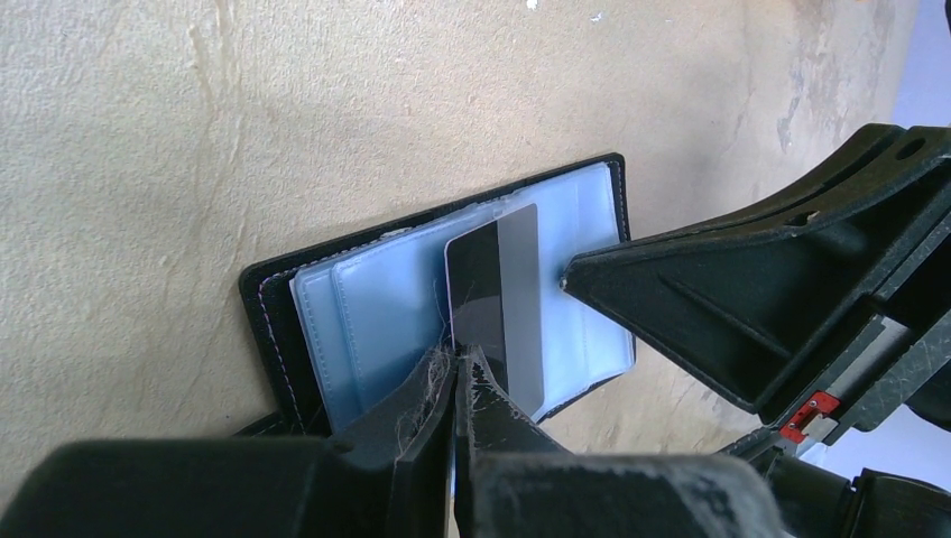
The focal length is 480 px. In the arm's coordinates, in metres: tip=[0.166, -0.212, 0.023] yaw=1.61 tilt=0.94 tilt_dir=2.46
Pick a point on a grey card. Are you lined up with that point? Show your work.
Grey card: pixel (509, 304)
Where the gripper would land if it went straight down: (427, 342)
Error right in the picture ≈ 0.027 m
Error up in the picture ≈ 0.011 m
Picture right, in the arm's axes = (cos(yaw), sin(yaw)) = (cos(1.61), sin(1.61)) = (-0.039, 0.999)
Picture up, in the arm's axes = (-sin(yaw), cos(yaw)) = (-0.999, -0.039)
Move = error right × picture right + error up × picture up = 0.027 × (-0.039, 0.999) + 0.011 × (-0.999, -0.039) = (-0.012, 0.027) m
Goal = tip + move = (0.166, -0.212) + (-0.012, 0.027) = (0.154, -0.185) m
Distance to move = √((-0.012)² + 0.027²) = 0.030 m
Lined up (within 0.02 m)? 0.030 ≥ 0.02, so no
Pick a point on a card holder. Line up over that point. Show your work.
Card holder: pixel (267, 308)
Where the gripper would land if it went straight down: (427, 342)
Error right in the picture ≈ -0.051 m
Error up in the picture ≈ 0.021 m
Picture right, in the arm's axes = (cos(yaw), sin(yaw)) = (cos(1.61), sin(1.61)) = (-0.039, 0.999)
Picture up, in the arm's axes = (-sin(yaw), cos(yaw)) = (-0.999, -0.039)
Move = error right × picture right + error up × picture up = -0.051 × (-0.039, 0.999) + 0.021 × (-0.999, -0.039) = (-0.019, -0.052) m
Goal = tip + move = (0.166, -0.212) + (-0.019, -0.052) = (0.147, -0.264) m
Distance to move = √((-0.019)² + (-0.052)²) = 0.055 m
Lined up before the move (within 0.02 m)? 0.055 ≥ 0.02, so no
